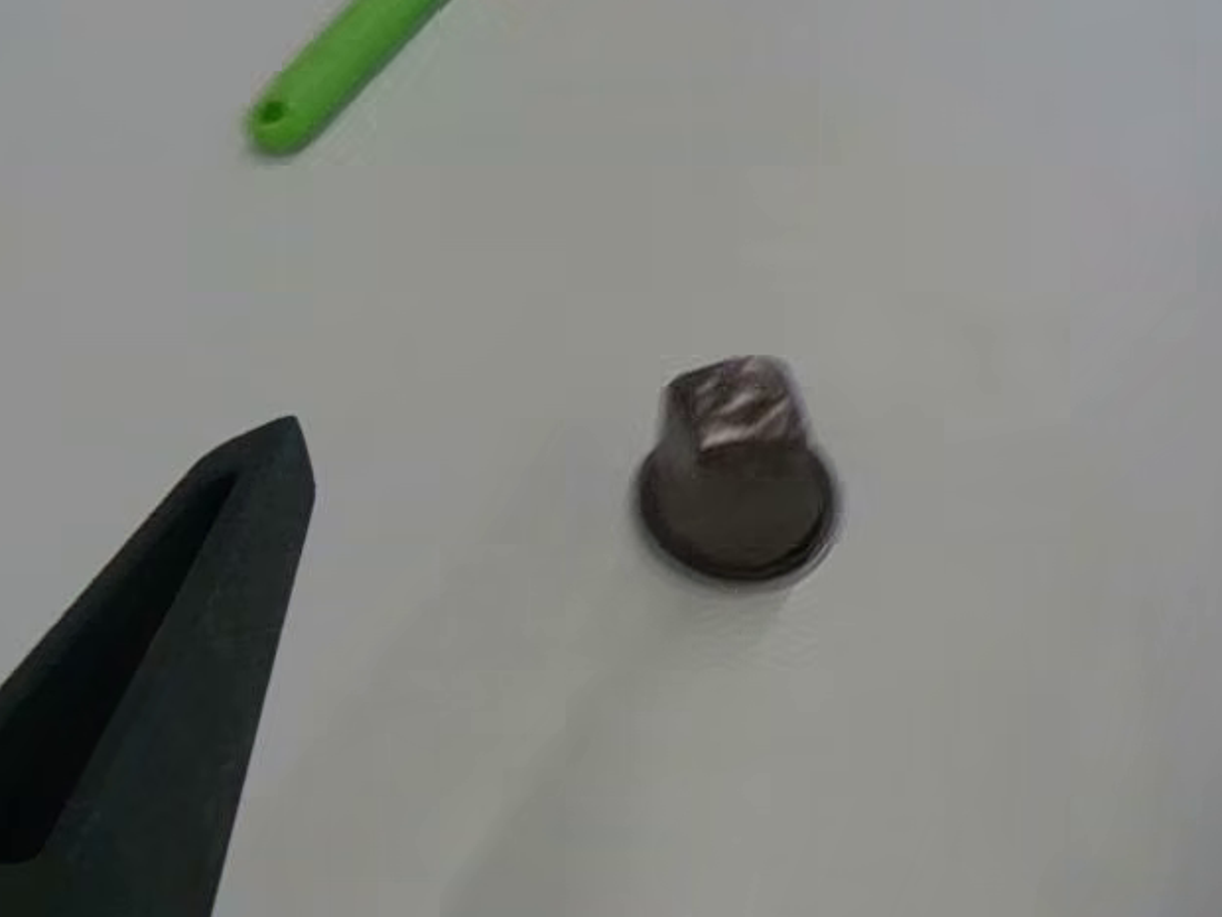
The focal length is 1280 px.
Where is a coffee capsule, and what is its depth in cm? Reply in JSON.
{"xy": [732, 470], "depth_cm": 20.0}
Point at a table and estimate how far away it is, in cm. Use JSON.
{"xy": [1205, 142], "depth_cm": 27.4}
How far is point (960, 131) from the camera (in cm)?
27.9
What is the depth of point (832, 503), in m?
0.222
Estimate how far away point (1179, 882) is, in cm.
18.0
